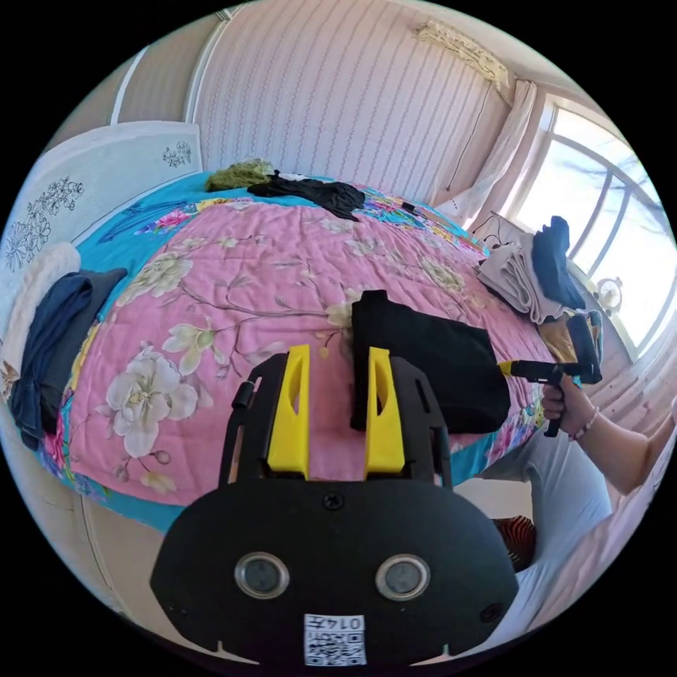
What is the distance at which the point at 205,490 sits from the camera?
0.17 m

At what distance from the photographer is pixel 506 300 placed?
0.72 metres

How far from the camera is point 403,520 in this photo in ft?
0.13

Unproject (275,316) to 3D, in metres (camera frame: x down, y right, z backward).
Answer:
(-0.050, -0.111, -0.326)

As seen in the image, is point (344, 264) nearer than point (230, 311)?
No

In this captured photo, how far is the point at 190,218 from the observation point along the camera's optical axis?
1.870 ft

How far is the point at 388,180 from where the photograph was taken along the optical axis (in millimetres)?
1798

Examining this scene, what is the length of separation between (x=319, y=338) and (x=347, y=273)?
0.23 meters

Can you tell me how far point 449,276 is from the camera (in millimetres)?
680

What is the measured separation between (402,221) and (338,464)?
1.30 meters

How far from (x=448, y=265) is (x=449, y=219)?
1.69 m

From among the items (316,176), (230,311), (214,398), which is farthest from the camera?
(316,176)

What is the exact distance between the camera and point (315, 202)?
88.4cm

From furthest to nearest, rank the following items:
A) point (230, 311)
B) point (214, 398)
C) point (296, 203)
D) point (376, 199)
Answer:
point (376, 199)
point (296, 203)
point (230, 311)
point (214, 398)

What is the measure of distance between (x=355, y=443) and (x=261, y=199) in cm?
106.4

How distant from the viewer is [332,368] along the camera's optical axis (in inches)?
11.90

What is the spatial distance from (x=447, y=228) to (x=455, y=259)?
3.041 ft

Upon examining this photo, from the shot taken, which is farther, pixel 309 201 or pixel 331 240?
pixel 309 201

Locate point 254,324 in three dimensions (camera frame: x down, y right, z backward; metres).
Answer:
(-0.036, -0.139, -0.305)

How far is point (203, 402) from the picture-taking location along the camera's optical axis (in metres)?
0.21

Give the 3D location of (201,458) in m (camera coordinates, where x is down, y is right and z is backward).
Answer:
(0.134, -0.167, -0.181)

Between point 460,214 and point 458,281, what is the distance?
217.4 centimetres

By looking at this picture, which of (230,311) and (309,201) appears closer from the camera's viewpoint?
(230,311)
